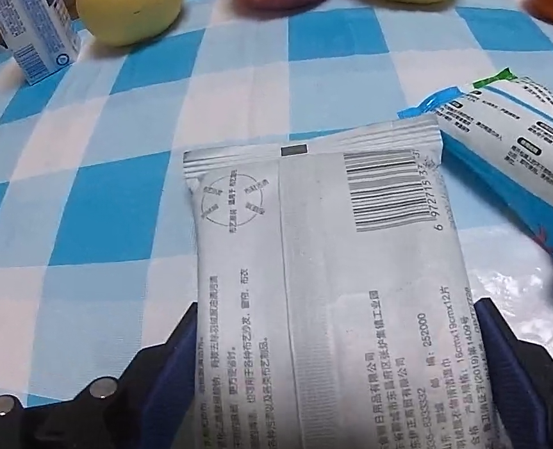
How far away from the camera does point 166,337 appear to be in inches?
5.09

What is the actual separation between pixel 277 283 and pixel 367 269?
0.082 feet

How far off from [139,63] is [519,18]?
0.26 meters

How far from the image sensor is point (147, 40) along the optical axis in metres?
0.24

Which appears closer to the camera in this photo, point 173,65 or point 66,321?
point 66,321

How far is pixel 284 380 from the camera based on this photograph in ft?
0.31

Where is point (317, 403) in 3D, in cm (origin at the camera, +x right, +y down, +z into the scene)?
(0.9, 4.4, 9.0)

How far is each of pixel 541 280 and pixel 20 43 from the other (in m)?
0.34

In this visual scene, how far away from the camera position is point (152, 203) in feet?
0.53

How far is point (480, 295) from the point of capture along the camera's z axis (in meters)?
0.12

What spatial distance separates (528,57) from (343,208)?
0.17m

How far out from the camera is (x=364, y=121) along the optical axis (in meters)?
0.17

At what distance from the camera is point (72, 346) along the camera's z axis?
13.3 centimetres

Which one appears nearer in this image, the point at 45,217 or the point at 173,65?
the point at 45,217

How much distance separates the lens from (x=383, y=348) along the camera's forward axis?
93mm

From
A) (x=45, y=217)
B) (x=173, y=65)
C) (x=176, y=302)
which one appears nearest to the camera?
(x=176, y=302)

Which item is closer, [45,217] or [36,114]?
[45,217]

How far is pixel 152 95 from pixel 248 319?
154 millimetres

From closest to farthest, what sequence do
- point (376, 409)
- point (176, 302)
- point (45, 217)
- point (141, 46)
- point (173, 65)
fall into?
point (376, 409), point (176, 302), point (45, 217), point (173, 65), point (141, 46)

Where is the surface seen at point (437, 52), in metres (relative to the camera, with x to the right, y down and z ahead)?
(0.086, -0.094, 0.187)

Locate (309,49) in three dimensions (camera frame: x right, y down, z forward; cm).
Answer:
(1.6, -9.7, 20.3)

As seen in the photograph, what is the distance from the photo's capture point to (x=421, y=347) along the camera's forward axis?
0.09 m

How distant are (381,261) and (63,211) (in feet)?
0.49
